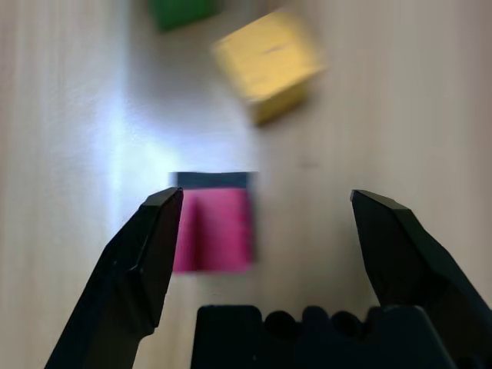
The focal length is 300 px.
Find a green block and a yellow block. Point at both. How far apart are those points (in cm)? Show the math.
Green block: pixel (171, 14), depth ≈ 19.2 cm
Yellow block: pixel (269, 59), depth ≈ 15.8 cm
Offset across the image ≈ 7.3 cm
Depth offset = 19.2 - 15.8 = 3.4 cm
Total distance = √(offset across the image² + depth offset²) = √(7.3² + 3.4²) = 8.1 cm
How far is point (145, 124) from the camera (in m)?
0.191
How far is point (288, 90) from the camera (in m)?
0.169
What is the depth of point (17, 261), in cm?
17.8
